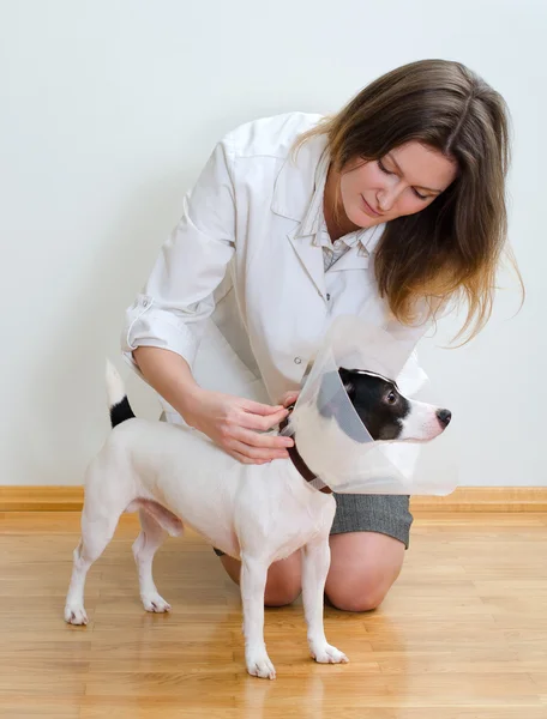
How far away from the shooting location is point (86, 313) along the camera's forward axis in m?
2.23

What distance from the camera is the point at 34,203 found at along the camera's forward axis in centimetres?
217

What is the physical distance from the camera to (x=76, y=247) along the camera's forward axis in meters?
2.20

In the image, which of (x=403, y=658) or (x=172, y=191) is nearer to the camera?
(x=403, y=658)

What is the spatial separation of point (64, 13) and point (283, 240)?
789mm

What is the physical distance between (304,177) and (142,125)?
613mm

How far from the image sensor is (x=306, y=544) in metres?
1.55

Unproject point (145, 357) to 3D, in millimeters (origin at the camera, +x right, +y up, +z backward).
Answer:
(-201, 3, -1604)

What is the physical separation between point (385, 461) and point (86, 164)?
1.09 metres

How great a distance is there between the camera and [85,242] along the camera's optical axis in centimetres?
220

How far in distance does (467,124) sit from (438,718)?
33.2 inches

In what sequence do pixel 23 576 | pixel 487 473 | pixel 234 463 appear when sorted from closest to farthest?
pixel 234 463 → pixel 23 576 → pixel 487 473

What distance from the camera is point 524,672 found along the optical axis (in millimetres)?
1589

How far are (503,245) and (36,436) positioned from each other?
3.87 feet

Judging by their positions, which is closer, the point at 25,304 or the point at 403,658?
the point at 403,658

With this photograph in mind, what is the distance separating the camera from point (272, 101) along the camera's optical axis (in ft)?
7.08

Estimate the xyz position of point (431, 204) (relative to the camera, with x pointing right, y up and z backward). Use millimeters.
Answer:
(250, 247, -1621)

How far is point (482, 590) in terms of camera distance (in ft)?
6.34

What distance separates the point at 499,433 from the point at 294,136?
1.02 m

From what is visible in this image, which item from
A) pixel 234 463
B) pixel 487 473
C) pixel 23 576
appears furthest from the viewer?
pixel 487 473

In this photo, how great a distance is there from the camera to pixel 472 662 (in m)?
1.62

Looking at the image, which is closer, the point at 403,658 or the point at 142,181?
the point at 403,658

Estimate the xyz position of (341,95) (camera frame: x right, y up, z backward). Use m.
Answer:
(0.14, 0.56, -2.17)
